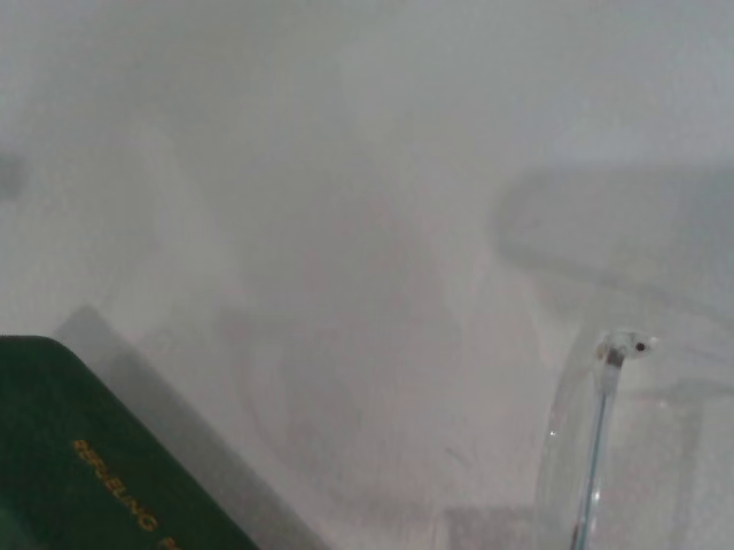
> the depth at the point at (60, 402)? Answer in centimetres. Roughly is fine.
19
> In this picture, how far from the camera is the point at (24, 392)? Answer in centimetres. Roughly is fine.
18
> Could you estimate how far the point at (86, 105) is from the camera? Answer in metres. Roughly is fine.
0.27
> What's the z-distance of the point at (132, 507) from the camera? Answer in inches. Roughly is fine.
7
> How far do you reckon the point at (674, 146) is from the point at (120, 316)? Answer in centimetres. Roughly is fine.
20
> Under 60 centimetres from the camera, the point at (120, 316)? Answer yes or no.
Yes.
